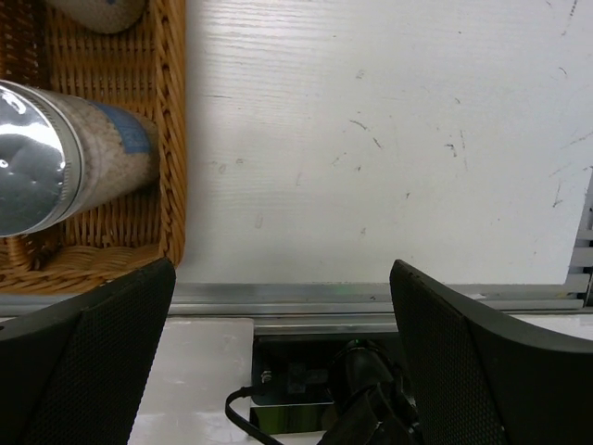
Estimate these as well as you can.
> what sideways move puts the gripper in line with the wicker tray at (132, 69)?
left: 116 mm
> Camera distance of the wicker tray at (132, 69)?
266 mm
